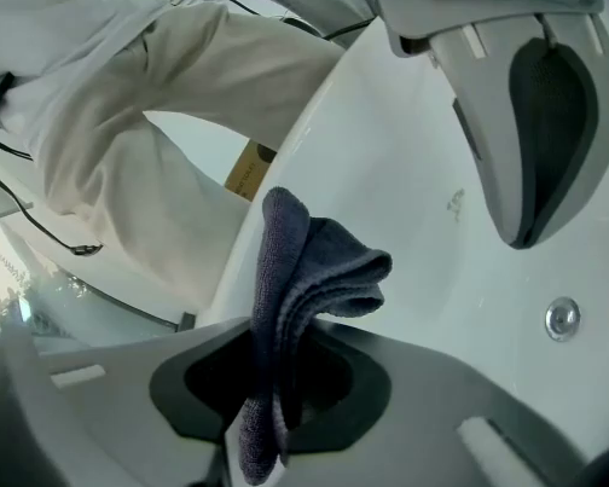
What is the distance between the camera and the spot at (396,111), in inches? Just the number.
6.8
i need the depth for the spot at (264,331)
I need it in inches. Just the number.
3.2
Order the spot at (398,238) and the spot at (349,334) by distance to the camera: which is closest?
spot at (349,334)
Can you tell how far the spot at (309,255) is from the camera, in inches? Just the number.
3.9
